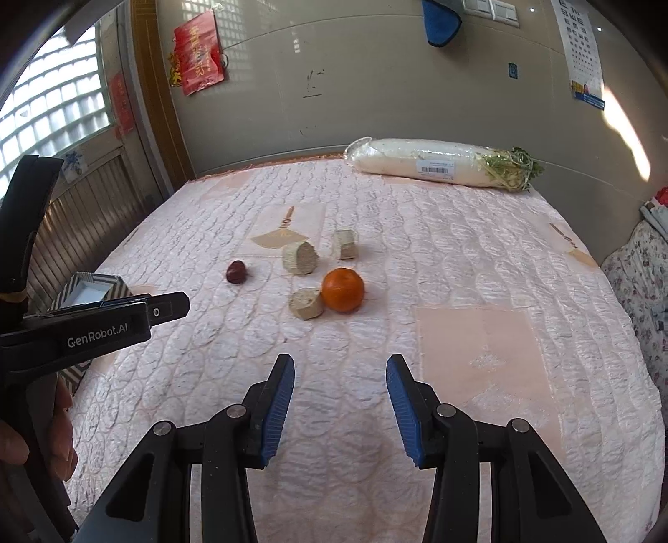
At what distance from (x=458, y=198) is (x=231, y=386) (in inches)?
14.33

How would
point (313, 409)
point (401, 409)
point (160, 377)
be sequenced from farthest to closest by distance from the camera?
1. point (160, 377)
2. point (313, 409)
3. point (401, 409)

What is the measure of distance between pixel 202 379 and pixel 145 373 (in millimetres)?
71

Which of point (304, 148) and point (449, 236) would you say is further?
point (304, 148)

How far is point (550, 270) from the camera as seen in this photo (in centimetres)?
20.2

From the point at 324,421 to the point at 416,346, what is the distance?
82mm

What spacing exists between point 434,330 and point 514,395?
0.079m

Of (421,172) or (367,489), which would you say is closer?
(367,489)

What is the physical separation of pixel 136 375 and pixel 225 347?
0.335 ft

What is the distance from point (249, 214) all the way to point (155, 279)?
0.555 feet

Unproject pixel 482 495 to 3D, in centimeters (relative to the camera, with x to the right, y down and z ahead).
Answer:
(8.4, 11.3, 9.5)

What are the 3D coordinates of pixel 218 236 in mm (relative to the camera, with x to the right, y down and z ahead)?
(-164, -85, 328)

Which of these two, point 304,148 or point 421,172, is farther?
point 304,148

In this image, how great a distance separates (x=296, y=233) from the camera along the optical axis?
0.303 metres

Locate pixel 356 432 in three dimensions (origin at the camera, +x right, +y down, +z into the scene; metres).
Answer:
(0.012, 0.081, 0.139)

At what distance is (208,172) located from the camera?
73.0 cm

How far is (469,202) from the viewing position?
0.316m

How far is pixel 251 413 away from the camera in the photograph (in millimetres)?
75

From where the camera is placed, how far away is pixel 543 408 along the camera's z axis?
11.9 cm

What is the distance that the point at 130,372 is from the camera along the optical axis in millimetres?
182

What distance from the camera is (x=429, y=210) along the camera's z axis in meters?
0.306

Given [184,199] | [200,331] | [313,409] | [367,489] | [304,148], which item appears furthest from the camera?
[304,148]

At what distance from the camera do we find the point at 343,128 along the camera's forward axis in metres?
0.597
